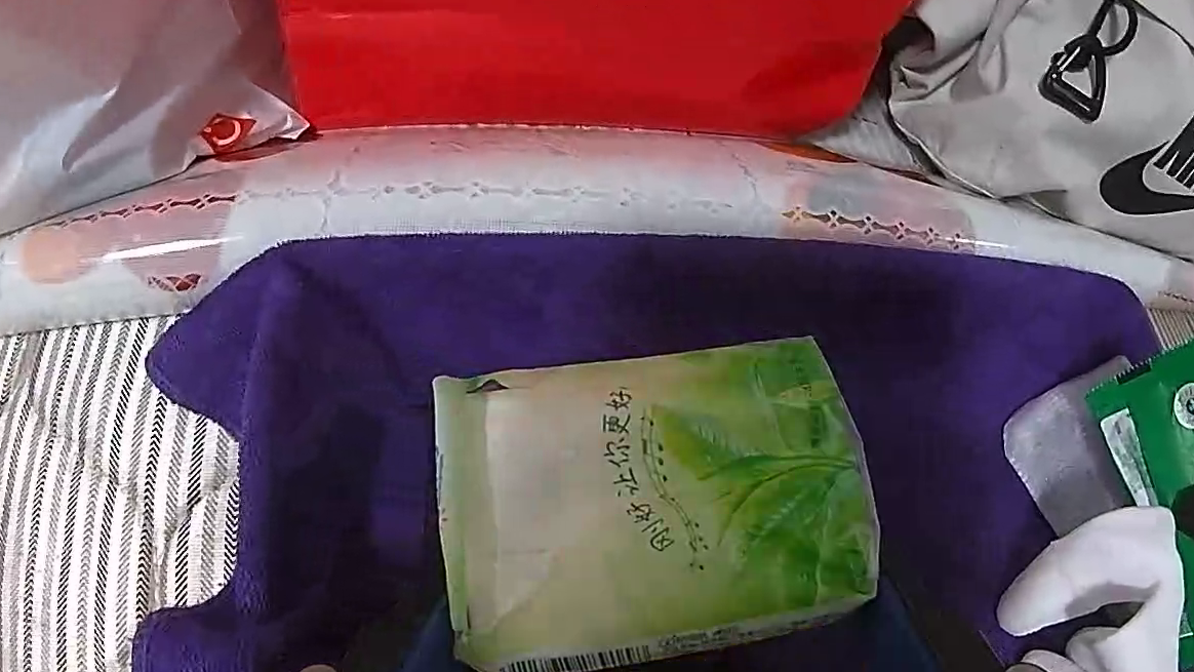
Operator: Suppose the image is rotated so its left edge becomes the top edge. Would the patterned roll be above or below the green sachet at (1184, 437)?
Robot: above
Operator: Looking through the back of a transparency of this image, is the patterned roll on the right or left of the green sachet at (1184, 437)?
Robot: right
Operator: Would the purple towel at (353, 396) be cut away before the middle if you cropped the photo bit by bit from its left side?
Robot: yes
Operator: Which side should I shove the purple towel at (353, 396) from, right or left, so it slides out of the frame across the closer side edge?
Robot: right
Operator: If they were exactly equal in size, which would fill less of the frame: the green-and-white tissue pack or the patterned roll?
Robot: the patterned roll
